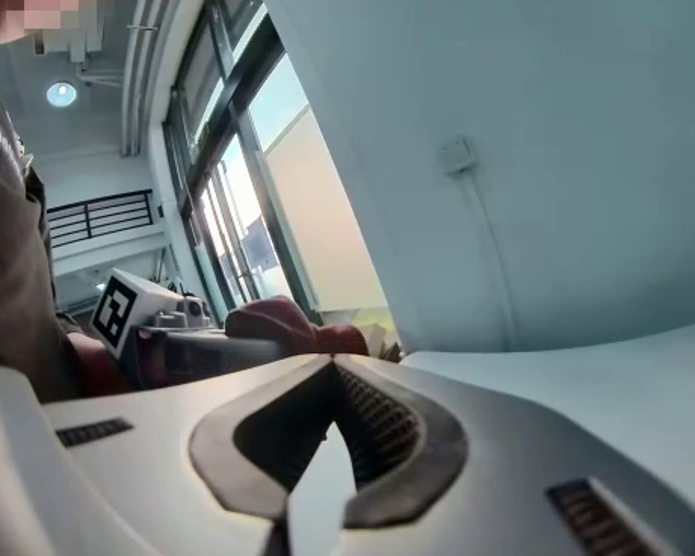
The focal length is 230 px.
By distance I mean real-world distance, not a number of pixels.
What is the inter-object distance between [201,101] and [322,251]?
9.067ft

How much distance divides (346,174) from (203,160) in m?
2.13

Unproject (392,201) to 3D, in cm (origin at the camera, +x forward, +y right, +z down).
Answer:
(65.7, 13.7, -22.7)

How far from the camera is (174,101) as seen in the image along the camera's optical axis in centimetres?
232.1

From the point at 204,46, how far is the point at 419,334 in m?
3.79

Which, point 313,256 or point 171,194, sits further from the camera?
point 171,194

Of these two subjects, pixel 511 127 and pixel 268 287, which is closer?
pixel 511 127

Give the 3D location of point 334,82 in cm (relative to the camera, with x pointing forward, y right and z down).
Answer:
(59.8, -3.2, -65.1)

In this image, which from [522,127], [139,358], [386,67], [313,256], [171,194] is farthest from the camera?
[171,194]

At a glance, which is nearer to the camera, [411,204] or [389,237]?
[411,204]

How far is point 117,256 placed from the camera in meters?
3.13

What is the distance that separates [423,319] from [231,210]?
2021 mm

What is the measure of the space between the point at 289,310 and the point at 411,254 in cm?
56.8

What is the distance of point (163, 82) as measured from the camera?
202.9 centimetres

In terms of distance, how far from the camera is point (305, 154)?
1208mm

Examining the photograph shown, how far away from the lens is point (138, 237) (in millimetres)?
3377

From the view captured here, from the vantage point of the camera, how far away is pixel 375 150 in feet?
2.04

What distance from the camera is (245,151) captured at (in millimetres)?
1461

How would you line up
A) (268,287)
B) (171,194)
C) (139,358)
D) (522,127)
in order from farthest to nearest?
(171,194), (268,287), (522,127), (139,358)

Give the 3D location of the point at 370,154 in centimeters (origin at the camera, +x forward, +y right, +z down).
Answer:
(63.5, 7.7, -37.4)

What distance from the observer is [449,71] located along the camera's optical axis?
42.0 centimetres

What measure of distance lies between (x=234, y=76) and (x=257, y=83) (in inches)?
8.33

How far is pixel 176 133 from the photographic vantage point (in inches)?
102.96
